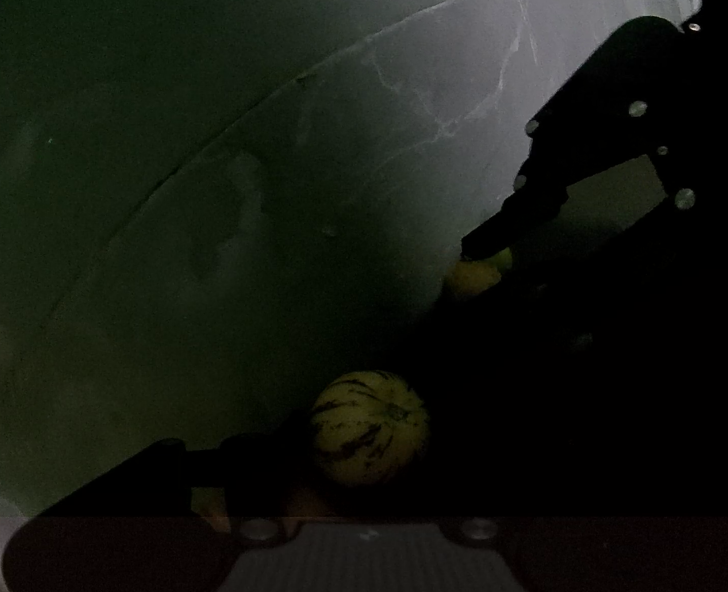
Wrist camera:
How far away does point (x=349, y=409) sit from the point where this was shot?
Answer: The camera is separated from point (x=349, y=409) by 13.6 centimetres.
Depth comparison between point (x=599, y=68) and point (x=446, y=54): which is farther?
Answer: Measured from the camera, the farther of point (x=599, y=68) and point (x=446, y=54) is point (x=446, y=54).
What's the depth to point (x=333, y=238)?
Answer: From the viewpoint of this photo, point (x=333, y=238) is 17.1 centimetres away.
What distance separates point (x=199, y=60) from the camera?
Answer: The estimated depth of point (x=199, y=60) from the camera is 10.5 centimetres.
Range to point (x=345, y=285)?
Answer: The image puts point (x=345, y=285) at a depth of 18.5 centimetres.
